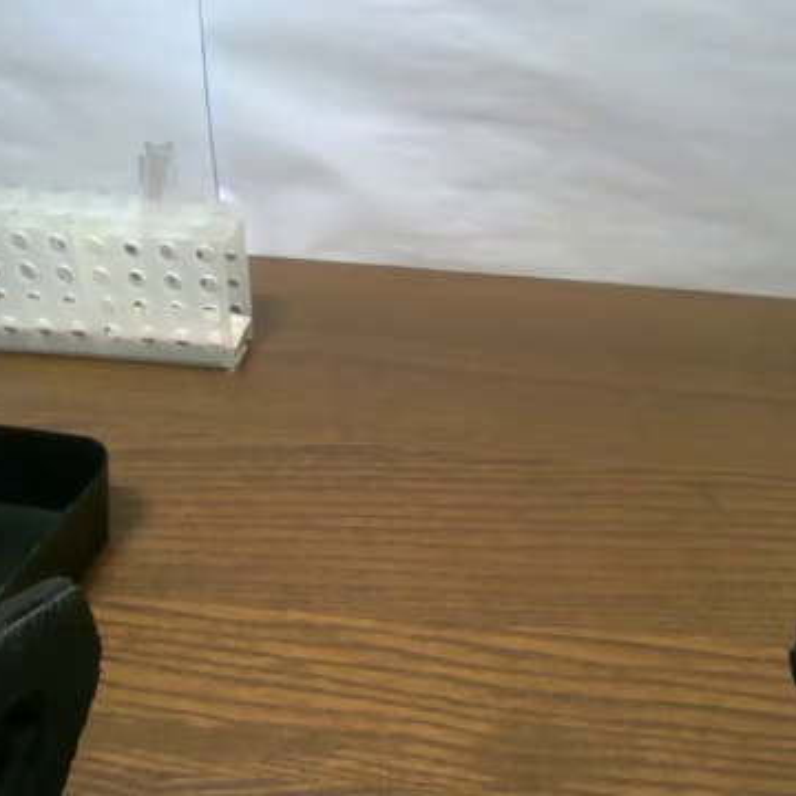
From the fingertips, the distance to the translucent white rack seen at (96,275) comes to 42 centimetres.
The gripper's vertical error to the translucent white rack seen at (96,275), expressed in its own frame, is 7 centimetres down.
